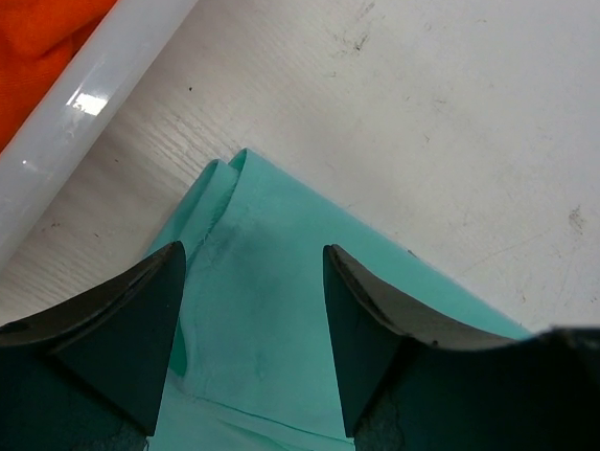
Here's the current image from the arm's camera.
Prompt: To end up at the teal cloth at (271, 295), should the orange cloth at (9, 43) be nudged left or right?
Response: right

Prompt: If you start at the teal cloth at (271, 295) and move toward the orange cloth at (9, 43) in the picture, do you go down or up?
Response: up

Prompt: With the teal cloth at (271, 295) as the destination, does the orange cloth at (9, 43) travel closer to the camera or farther from the camera?
Response: farther

